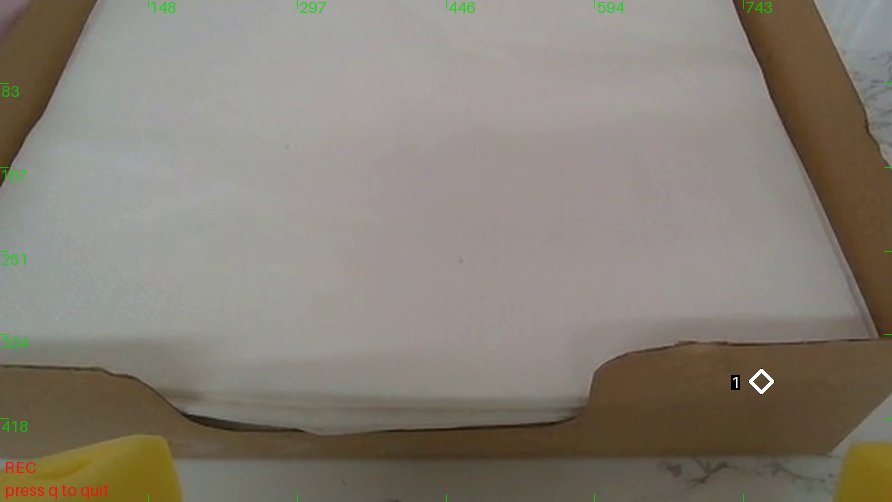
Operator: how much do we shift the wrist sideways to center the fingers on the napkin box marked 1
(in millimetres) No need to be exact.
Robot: 48 millimetres to the right
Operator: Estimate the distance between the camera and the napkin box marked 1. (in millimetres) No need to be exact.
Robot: Approx. 128 millimetres
